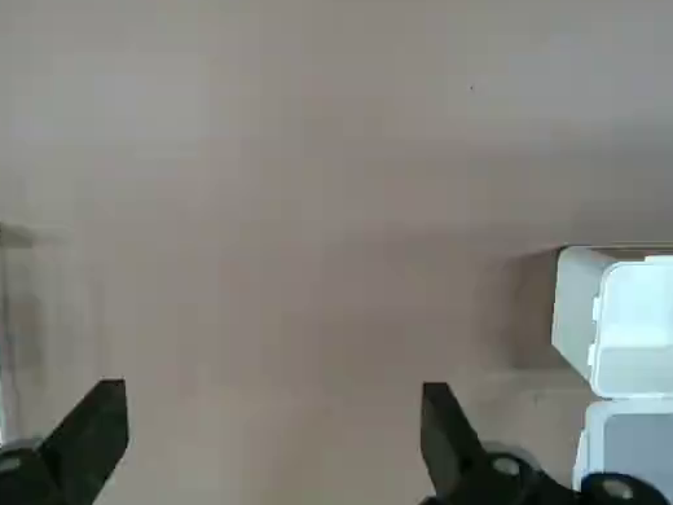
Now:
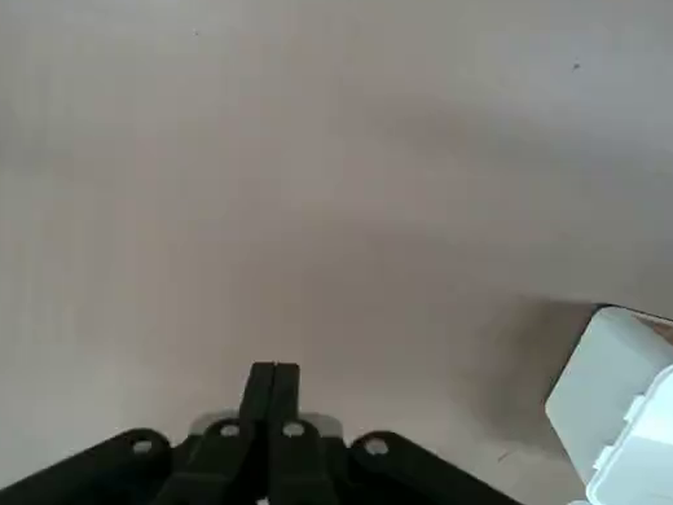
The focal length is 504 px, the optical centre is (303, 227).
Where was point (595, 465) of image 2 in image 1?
[589, 362]
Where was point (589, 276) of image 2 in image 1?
[545, 227]
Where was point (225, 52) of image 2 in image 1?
[237, 145]
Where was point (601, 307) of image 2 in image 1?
[562, 249]
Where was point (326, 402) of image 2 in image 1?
[380, 384]
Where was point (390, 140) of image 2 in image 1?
[365, 171]
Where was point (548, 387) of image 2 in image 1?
[549, 322]
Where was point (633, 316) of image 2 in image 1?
[586, 248]
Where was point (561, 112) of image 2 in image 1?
[477, 117]
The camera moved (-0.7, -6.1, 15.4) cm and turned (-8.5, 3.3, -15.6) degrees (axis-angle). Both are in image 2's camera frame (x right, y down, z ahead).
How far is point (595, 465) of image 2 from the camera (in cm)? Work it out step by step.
Match in image 1: (589, 362)
Lens distortion: small
With the camera's turn undone = (589, 362) rotated by (8.5, -3.3, 15.6) degrees = (509, 345)
Disparity in y = 345 − 465 = -120 px
Pixels from centre = 345 − 227 = 118 px
Depth = (focal length × move down − pixels from centre × move ahead) / disparity = (504 × (-6.1) − 118 × 15.4) / (-120) = (-3074.4 − 1817.2) / (-120) = -4891.6 / (-120) = 40.8 cm
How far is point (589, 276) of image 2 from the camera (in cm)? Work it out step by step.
Match in image 1: (545, 227)
Lens distortion: small
With the camera's turn undone = (545, 227) rotated by (8.5, -3.3, 15.6) degrees = (512, 214)
Disparity in x = 512 − 589 = -77 px
Pixels from centre = 512 − 303 = 209 px
Depth = (focal length × move right − pixels from centre × move ahead) / disparity = (504 × (-0.7) − 209 × 15.4) / (-77) = (-352.8 − 3218.6) / (-77) = -3571.4 / (-77) = 46.4 cm
